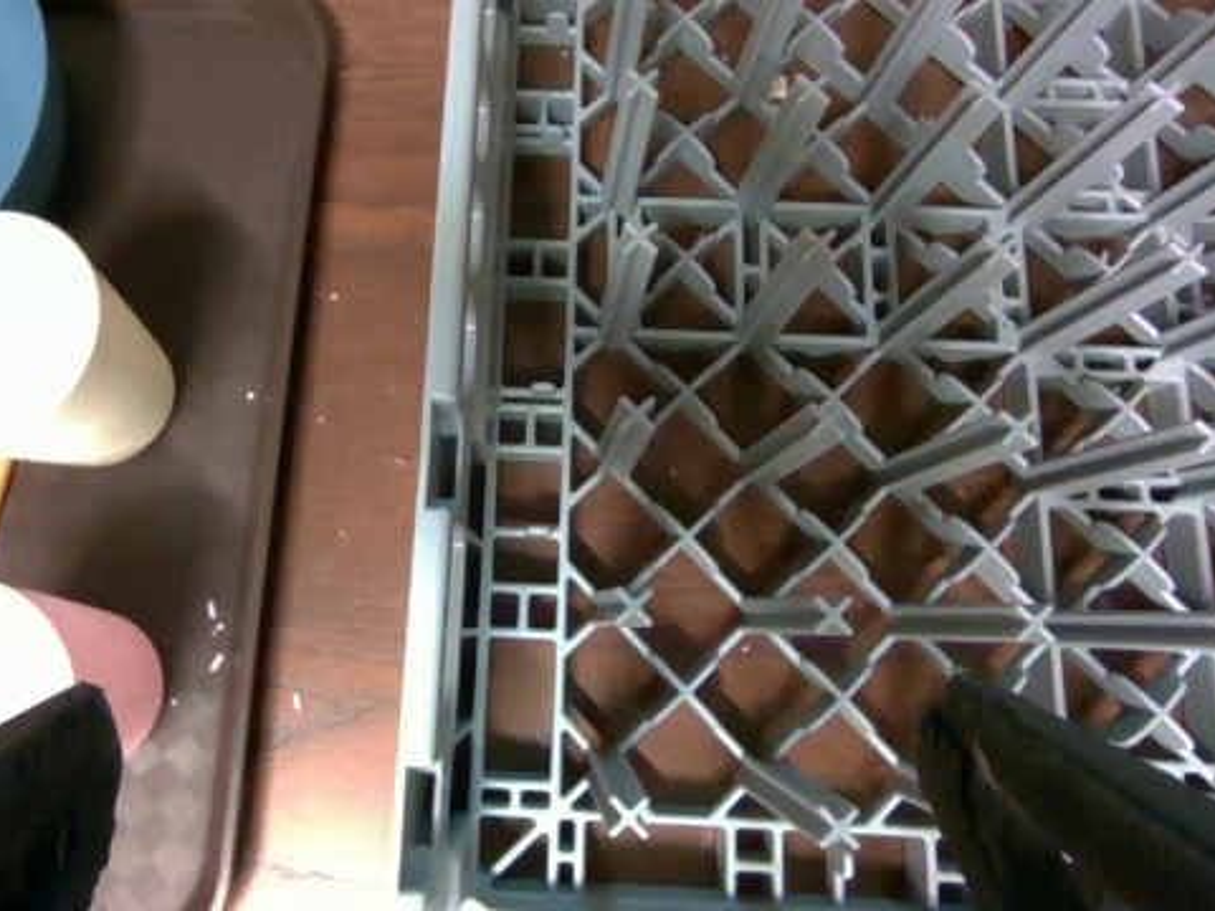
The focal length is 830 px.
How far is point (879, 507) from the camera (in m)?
0.310
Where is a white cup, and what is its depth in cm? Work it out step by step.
Location: (6, 358)
Endpoints: (4, 457), (26, 216)
Span in the image = sqrt((26 - 4)^2 + (457 - 216)^2) = 242 px
True span ≈ 7.6 cm
Distance from the camera = focal length * true span / span in the image = 830 * 7.6 / 242 = 26.1 cm
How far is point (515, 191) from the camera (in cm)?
33.8
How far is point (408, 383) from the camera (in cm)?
32.9
